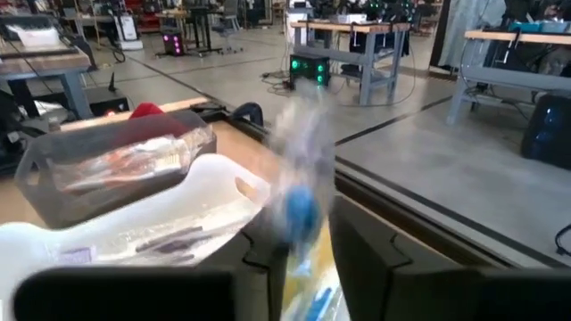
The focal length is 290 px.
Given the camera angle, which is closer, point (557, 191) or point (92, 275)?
point (92, 275)

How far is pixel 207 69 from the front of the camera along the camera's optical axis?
4.95 metres

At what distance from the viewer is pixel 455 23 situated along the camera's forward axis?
4.27m

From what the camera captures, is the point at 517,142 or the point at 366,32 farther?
the point at 366,32

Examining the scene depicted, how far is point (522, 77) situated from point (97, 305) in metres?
3.08

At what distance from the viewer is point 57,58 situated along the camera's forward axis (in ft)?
4.67

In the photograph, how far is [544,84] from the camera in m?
2.22

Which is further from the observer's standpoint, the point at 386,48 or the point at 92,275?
the point at 386,48

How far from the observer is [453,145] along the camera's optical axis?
8.012ft

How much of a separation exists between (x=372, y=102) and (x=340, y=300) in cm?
351.3

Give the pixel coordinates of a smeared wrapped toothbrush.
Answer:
[299, 193]

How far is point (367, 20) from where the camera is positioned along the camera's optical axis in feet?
10.50

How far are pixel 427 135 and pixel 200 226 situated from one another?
2784 millimetres

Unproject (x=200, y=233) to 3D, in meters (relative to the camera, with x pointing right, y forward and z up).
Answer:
(-0.068, 0.234, -0.060)

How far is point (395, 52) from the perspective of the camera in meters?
3.41

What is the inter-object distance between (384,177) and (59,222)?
6.438 ft

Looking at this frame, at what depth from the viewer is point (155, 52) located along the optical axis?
5.88 metres

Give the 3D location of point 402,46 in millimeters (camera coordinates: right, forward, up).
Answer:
(1430, 3483, 1354)
